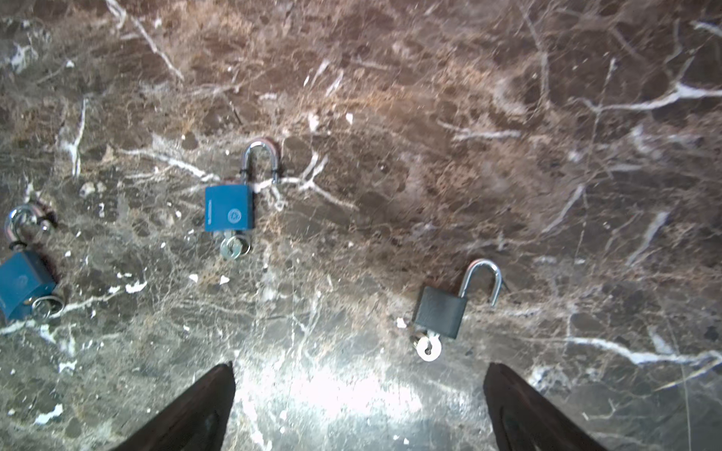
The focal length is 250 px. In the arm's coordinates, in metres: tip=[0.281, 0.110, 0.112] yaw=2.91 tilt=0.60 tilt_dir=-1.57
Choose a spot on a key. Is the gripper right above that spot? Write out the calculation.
Key: pixel (428, 347)
Where the gripper would land: (376, 320)
Gap right in the image ≈ 0.038 m
Gap up in the image ≈ -0.016 m
Image right, in the arm's axes = (cos(yaw), sin(yaw)) = (cos(2.91), sin(2.91)) = (-0.973, 0.230)
Image up, in the arm's axes = (-sin(yaw), cos(yaw)) = (-0.230, -0.973)
Move = gap right × image right + gap up × image up = 0.038 × (-0.973, 0.230) + (-0.016) × (-0.230, -0.973) = (-0.033, 0.024) m
Goal = tip + move = (0.281, 0.110) + (-0.033, 0.024) = (0.248, 0.134) m
Length of the move = √((-0.033)² + 0.024²) = 0.041 m
Lined up (within 0.02 m)? 0.041 ≥ 0.02, so no
